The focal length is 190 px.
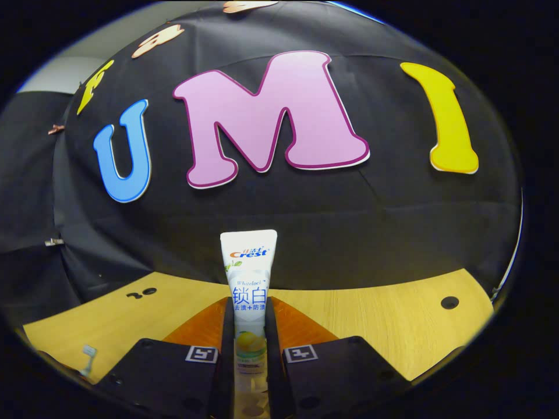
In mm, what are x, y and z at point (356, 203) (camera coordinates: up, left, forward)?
(12, -143, 325)

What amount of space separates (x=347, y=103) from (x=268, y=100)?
14.4 centimetres

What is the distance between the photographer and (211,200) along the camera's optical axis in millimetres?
375

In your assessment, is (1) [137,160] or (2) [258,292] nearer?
(2) [258,292]

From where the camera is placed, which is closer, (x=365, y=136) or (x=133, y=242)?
(x=365, y=136)

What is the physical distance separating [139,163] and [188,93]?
0.235 metres

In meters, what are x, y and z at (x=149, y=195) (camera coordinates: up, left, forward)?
(0.046, 0.334, 0.401)

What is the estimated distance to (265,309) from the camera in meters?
0.115

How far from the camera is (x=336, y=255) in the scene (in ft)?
1.222

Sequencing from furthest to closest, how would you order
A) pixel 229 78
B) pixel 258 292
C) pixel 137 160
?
pixel 137 160 → pixel 229 78 → pixel 258 292

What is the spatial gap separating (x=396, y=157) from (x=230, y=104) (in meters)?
0.326

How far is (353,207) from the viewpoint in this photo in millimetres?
329

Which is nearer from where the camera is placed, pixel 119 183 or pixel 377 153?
pixel 377 153

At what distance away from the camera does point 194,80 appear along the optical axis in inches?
11.42

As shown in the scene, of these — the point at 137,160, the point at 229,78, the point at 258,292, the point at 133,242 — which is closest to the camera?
the point at 258,292

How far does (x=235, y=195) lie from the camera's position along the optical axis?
361 millimetres

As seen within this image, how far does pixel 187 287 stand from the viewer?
494mm

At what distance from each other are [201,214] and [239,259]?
307 millimetres

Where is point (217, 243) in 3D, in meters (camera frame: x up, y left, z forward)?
(-0.092, 0.146, 0.422)

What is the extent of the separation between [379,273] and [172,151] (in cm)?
56.3

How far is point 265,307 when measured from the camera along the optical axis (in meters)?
0.118

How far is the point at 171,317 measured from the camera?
1.098 ft

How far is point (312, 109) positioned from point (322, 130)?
48mm
